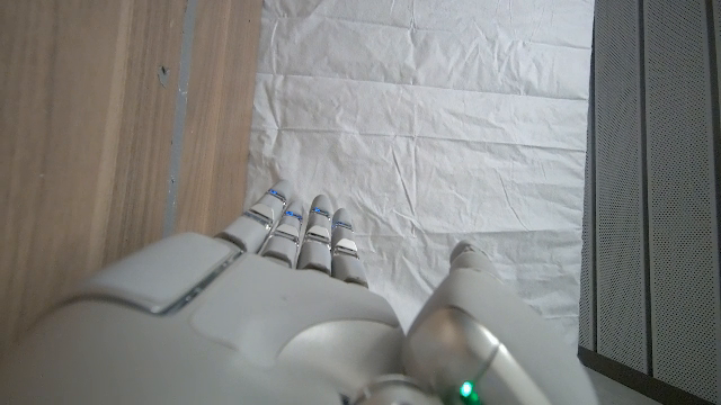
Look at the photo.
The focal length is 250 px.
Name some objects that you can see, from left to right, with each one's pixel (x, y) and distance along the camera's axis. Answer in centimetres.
- white wrinkled sheet: [438, 124], 57.4 cm
- gray perforated panel: [586, 305], 125.6 cm
- gray perforated panel: [620, 262], 113.2 cm

